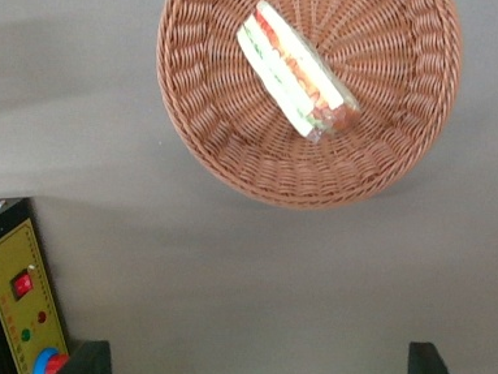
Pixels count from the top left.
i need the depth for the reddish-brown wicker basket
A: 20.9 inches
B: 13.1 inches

A

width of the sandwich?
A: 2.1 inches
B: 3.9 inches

A

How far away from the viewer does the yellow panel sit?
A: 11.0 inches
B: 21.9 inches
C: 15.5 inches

B

